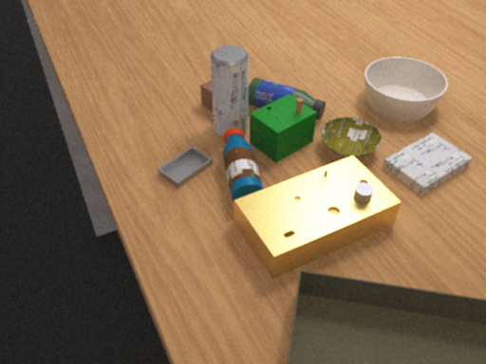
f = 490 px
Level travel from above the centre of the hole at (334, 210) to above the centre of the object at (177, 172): 8.9 in
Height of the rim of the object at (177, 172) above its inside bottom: 0.3 in
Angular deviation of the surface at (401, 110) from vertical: 16 degrees
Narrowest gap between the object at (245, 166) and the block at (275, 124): 0.5 in
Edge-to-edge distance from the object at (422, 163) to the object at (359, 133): 0.7 in
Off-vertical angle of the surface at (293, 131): 1 degree
